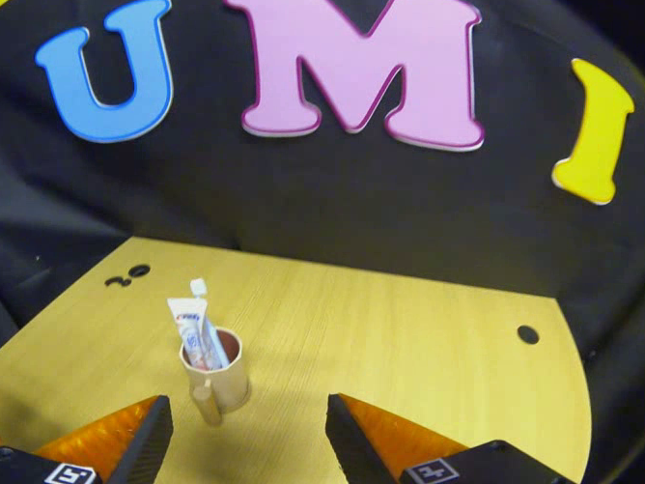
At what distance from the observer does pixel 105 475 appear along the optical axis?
5.0 cm

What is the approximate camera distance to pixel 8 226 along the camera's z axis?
20.13 inches

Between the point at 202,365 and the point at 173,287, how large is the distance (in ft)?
1.10

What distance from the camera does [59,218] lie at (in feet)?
1.93

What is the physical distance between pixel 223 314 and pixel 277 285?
0.421ft

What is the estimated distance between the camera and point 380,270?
0.63m

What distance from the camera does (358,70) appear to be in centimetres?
35.3

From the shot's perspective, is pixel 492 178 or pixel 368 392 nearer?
pixel 368 392

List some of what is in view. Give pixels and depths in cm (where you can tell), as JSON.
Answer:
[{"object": "toothpaste", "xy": [187, 334]}, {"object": "cup", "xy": [221, 382], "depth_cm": 30.6}, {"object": "white toothbrush", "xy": [199, 289]}]

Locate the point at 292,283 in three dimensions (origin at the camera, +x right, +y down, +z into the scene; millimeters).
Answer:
(-59, 93, 607)

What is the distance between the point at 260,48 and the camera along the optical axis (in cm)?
34.0

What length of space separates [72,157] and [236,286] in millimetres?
483

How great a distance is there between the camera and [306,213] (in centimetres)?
55.2

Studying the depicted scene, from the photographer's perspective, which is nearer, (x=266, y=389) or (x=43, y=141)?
(x=266, y=389)

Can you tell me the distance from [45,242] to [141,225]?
31.2 centimetres

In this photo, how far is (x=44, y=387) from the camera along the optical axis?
0.31 m

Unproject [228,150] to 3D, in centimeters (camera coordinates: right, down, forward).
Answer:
(-14.4, -17.1, 46.7)
